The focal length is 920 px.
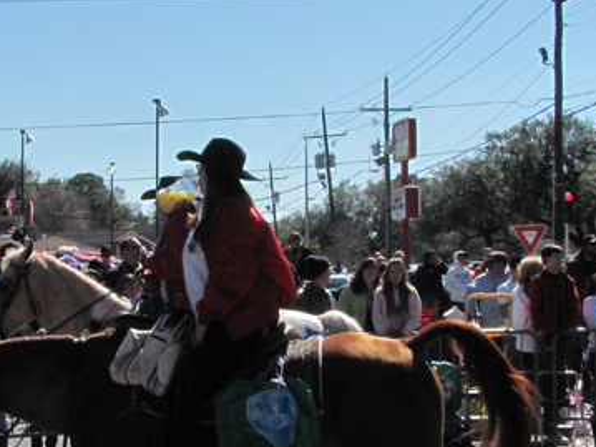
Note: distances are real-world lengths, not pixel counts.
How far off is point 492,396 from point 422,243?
63360 mm

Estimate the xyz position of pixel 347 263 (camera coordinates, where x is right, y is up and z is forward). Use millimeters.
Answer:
(3772, -3092, 70802)

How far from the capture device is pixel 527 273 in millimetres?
11068

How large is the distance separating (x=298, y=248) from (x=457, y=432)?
5.28 metres

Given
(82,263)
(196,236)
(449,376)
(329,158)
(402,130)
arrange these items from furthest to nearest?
(329,158) > (402,130) > (82,263) > (449,376) > (196,236)

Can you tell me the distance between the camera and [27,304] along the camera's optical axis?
7.94 metres

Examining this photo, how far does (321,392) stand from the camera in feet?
16.4

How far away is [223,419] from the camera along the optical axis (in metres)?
4.74

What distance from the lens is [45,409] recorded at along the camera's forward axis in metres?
5.15

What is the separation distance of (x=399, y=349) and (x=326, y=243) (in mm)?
64770

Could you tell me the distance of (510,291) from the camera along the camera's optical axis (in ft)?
45.9

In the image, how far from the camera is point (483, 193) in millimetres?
59722

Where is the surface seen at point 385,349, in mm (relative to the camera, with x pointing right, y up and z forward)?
(486, -703, 5130)

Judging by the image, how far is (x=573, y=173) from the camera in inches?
1538

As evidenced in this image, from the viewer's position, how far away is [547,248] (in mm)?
10536

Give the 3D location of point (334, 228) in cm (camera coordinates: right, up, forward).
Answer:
(274, -42, 7034)

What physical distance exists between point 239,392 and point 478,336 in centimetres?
131

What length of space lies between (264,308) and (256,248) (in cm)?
32

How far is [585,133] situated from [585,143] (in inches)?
41.4

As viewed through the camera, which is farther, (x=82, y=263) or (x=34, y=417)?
(x=82, y=263)

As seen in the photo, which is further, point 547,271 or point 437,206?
point 437,206

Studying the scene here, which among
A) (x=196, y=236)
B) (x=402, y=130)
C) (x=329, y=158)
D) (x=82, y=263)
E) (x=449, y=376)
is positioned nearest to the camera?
(x=196, y=236)

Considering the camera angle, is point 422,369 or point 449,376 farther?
point 449,376
